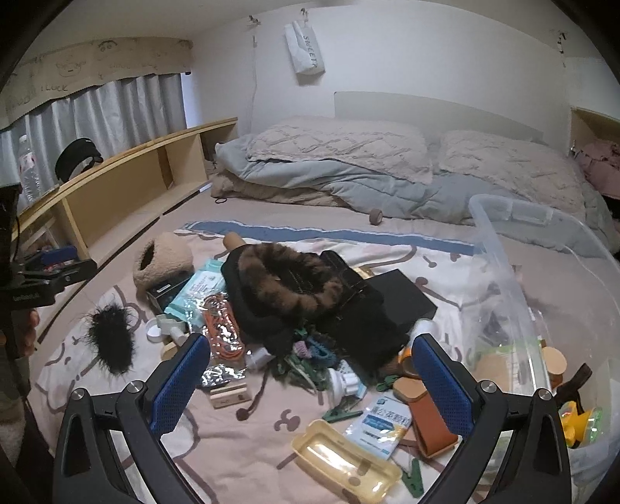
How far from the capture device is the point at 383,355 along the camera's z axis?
0.284 metres

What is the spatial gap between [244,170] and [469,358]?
0.853 m

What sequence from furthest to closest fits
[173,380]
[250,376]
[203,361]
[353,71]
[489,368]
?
[353,71] → [250,376] → [489,368] → [203,361] → [173,380]

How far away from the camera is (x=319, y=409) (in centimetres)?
27.2

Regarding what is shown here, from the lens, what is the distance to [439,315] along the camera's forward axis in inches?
14.77

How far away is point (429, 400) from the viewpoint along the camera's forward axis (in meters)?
0.237

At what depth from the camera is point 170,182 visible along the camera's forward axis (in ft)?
3.465

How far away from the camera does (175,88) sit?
2.968 ft

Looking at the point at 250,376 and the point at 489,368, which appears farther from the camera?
the point at 250,376

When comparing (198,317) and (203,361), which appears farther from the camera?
(198,317)

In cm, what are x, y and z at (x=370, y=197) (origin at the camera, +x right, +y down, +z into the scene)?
(17.9, -22.1, 71.3)

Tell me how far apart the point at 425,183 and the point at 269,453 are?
0.774 meters

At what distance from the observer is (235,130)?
115.3 cm

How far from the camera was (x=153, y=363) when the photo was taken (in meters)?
0.323

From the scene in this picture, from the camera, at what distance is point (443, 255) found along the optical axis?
464 millimetres

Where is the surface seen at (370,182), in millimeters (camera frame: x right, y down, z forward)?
(183, -272, 710)

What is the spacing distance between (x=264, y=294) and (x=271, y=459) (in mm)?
213

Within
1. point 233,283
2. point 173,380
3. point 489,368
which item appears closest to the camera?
point 173,380

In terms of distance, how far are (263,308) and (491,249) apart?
293 mm

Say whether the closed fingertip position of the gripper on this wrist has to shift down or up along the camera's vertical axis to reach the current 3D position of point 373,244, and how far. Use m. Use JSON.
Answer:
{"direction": "up", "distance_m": 0.087}

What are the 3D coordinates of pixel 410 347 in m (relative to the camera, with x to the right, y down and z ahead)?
(0.124, 0.101, 0.276)

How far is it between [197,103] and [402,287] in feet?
5.000

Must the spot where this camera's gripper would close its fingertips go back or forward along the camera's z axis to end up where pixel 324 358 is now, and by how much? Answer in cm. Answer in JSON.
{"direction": "forward", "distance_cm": 16.7}

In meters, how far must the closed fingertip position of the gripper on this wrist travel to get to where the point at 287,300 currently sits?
0.175

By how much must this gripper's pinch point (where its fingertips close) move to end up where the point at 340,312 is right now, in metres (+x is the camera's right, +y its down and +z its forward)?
(0.038, 0.027, 0.208)

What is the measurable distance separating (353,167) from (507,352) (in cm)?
66.6

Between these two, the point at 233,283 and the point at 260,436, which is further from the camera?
the point at 233,283
